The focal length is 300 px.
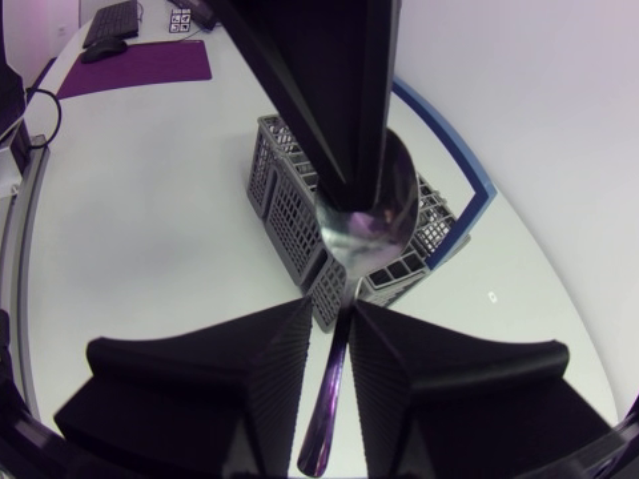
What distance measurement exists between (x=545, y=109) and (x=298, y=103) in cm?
67.8

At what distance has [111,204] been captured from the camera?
316 mm

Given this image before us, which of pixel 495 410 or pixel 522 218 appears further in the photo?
pixel 522 218

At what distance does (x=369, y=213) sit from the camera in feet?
0.301

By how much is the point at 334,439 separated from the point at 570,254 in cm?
60.9

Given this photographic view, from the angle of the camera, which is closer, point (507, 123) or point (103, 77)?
point (103, 77)

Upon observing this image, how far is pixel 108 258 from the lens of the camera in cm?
28.0

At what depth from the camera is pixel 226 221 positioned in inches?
14.11

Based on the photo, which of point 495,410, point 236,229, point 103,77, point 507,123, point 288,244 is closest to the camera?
point 495,410

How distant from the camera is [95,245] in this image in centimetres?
28.1

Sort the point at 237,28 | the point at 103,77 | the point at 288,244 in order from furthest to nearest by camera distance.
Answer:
the point at 103,77, the point at 288,244, the point at 237,28

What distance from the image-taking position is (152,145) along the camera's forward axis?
388mm

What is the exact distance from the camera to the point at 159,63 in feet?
1.707

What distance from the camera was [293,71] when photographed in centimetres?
6.8

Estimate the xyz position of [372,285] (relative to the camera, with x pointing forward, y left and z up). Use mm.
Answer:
(222, -39, -35)

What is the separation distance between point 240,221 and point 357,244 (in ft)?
0.958

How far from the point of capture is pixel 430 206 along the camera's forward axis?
0.294 m

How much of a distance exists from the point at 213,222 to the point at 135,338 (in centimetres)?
16.6

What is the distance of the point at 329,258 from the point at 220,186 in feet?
0.671

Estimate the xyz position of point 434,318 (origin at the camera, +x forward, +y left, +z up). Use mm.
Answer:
(365, -148, -105)

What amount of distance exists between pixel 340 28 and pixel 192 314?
0.290 metres

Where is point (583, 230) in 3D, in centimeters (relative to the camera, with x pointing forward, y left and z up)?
(45.8, -55.6, 1.0)

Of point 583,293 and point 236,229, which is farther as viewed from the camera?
point 583,293
